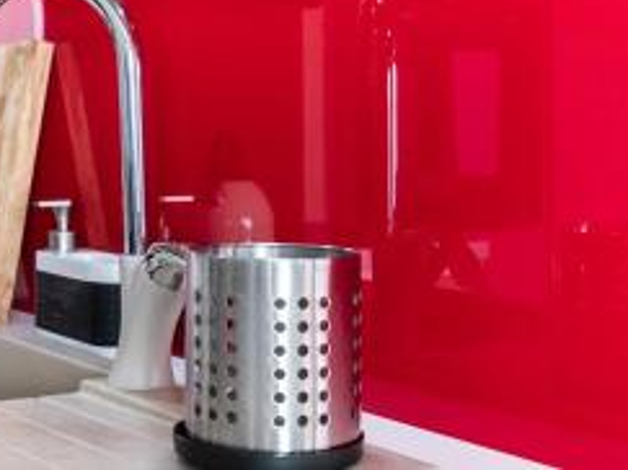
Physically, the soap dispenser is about 0.17 m in length.
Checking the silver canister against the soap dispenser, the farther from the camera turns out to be the soap dispenser.
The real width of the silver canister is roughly 0.15 m.
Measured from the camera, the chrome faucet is 2.06 m away.
